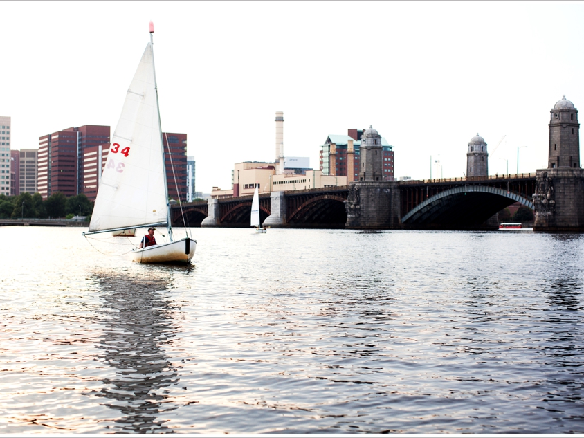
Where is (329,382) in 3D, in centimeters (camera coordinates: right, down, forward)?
(74, 327, 1458)

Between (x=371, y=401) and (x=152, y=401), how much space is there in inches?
157

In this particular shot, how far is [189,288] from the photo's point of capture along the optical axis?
107 feet

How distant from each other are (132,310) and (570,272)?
27486 mm

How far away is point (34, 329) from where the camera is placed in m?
20.9

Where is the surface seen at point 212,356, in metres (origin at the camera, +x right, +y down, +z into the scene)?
(-1.86, 3.20, 16.92)

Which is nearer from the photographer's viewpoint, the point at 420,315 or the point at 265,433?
the point at 265,433

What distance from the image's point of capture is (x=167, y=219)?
140 feet

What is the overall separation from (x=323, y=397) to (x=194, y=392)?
2.43 m

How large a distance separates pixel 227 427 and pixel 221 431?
0.58 feet

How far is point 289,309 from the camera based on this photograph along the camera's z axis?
25.3 m

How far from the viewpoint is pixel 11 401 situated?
1326 centimetres

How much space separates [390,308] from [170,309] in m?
7.68

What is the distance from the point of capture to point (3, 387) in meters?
14.2

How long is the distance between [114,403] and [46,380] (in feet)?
7.85

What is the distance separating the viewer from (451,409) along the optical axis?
41.9 ft

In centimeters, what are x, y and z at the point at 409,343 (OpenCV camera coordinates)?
(304, 322, 1877)

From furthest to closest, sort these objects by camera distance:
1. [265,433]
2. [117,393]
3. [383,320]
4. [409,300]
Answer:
[409,300]
[383,320]
[117,393]
[265,433]

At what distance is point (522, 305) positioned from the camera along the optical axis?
1054 inches

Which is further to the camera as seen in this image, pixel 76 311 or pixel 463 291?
pixel 463 291

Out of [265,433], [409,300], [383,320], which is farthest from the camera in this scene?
[409,300]

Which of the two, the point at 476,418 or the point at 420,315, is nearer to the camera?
the point at 476,418

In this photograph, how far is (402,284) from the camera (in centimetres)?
3491
